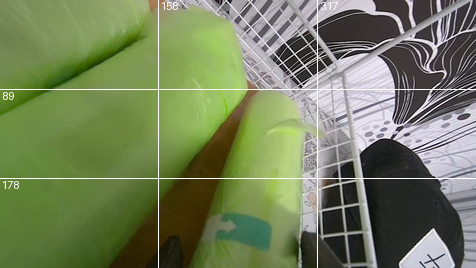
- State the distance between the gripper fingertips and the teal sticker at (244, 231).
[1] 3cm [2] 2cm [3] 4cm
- [2]
